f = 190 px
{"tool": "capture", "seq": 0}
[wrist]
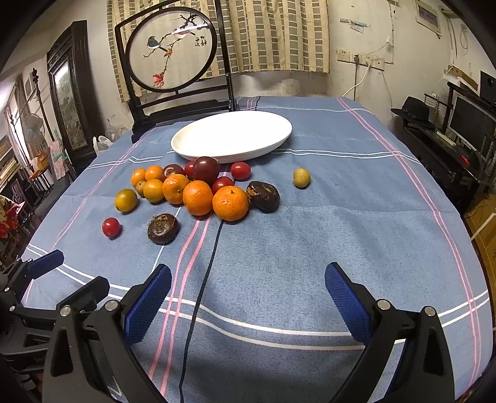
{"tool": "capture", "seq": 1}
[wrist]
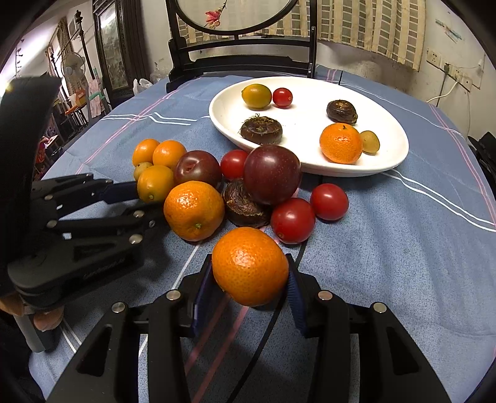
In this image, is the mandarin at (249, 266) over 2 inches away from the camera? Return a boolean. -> true
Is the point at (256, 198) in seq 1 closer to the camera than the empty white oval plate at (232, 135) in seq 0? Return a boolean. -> true
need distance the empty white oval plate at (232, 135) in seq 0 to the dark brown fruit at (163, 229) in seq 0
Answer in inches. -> 11.0 inches
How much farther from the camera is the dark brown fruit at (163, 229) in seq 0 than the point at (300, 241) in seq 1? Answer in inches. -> 3.6 inches
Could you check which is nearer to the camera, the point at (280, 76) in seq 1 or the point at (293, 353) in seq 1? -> the point at (293, 353) in seq 1
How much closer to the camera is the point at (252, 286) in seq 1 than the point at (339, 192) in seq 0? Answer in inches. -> 6.4 inches
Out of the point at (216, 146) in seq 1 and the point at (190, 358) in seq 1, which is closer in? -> the point at (190, 358) in seq 1
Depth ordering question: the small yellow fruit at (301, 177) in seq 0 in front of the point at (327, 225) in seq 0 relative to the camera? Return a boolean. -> false
